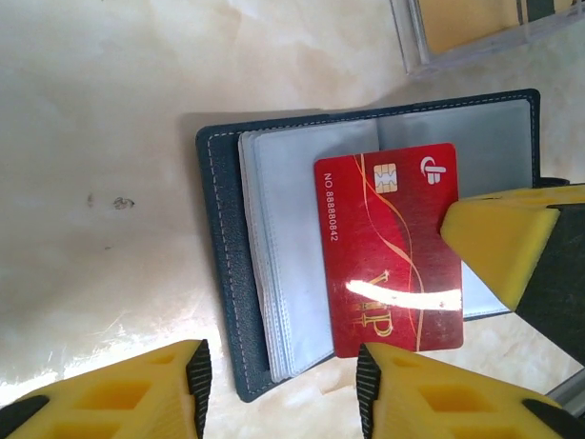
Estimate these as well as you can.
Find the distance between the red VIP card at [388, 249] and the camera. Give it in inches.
I'd estimate 5.9 in.
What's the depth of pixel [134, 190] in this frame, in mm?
About 116 mm.
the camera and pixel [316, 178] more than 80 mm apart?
yes
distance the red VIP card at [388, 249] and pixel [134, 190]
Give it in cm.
9.6 cm
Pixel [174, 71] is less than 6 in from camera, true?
yes
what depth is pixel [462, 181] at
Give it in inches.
Around 6.5 in.
